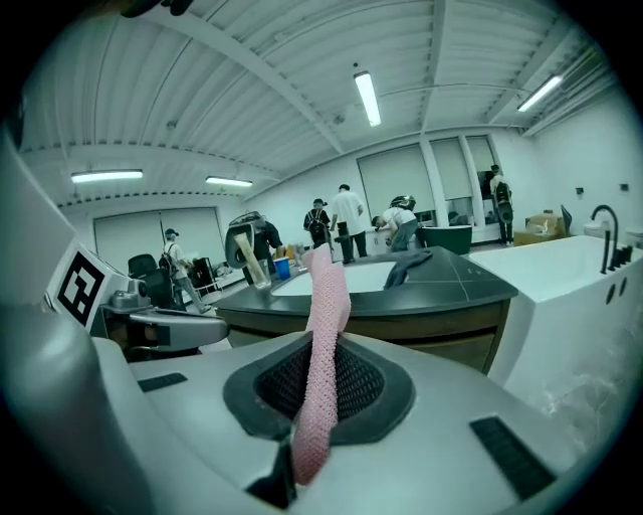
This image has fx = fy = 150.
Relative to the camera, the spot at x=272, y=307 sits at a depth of 0.35 meters.
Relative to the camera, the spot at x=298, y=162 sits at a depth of 3.64 meters.
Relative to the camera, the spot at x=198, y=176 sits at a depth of 2.69 meters.
